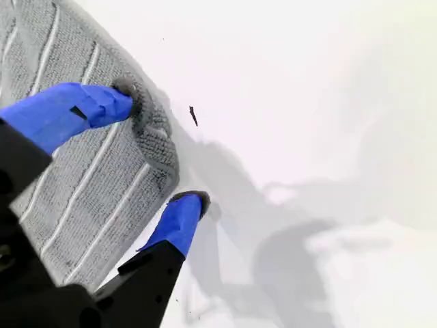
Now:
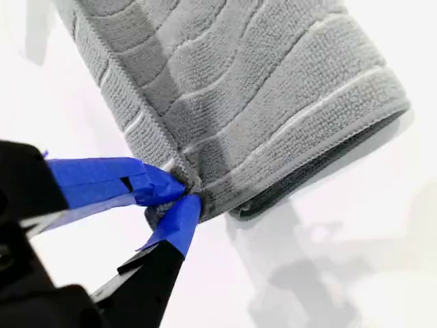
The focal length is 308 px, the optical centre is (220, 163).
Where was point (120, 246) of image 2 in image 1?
out of view
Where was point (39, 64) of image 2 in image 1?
out of view
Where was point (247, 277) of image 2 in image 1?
out of view
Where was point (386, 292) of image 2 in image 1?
out of view
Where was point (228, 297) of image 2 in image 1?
out of view
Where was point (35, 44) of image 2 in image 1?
out of view
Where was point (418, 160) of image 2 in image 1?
hidden
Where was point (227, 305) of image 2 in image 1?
out of view
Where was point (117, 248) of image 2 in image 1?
out of view
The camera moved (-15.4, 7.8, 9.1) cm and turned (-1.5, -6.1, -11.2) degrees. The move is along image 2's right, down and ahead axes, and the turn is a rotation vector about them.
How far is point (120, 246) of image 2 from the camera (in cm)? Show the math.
In image 1: out of view, so can't triangulate
Estimated depth ≈ 28.7 cm
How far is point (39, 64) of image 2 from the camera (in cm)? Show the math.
In image 1: out of view, so can't triangulate
Estimated depth ≈ 33.0 cm
